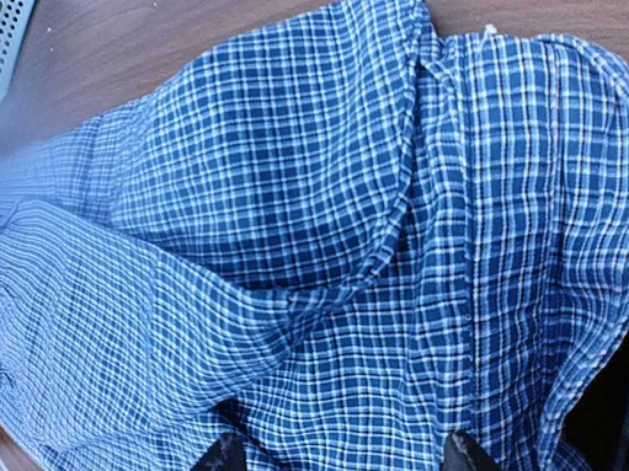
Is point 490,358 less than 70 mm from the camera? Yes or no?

No.

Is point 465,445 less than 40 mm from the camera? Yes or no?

No.

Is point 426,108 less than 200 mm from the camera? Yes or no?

Yes.

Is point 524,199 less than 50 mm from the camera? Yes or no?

No.

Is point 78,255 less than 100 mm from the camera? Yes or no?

No.

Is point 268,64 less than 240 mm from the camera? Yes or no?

Yes.

